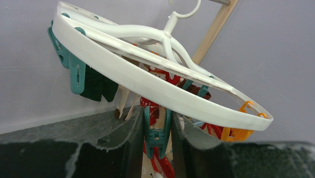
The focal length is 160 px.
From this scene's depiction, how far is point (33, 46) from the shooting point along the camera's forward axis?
41.2cm

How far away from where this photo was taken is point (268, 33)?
578mm

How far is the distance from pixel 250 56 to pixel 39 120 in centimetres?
83.3

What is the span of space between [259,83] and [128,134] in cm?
67.1

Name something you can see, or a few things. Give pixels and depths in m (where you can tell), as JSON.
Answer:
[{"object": "teal clip", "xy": [157, 135], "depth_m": 0.132}, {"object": "hanger", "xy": [122, 71]}]

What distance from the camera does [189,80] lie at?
9.73 inches

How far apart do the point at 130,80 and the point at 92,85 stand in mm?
458

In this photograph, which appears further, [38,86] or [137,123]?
[38,86]

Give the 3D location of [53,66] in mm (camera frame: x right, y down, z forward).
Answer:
(-318, -70, 476)

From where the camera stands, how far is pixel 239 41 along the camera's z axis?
663mm

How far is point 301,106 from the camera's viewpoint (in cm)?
52.4

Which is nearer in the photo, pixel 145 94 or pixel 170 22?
pixel 145 94

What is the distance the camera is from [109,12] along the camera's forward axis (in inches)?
17.76

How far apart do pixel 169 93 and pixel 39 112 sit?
0.626 meters

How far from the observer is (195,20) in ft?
2.124

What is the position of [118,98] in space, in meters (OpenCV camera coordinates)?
(-0.186, 0.039, 0.710)

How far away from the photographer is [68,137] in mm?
571
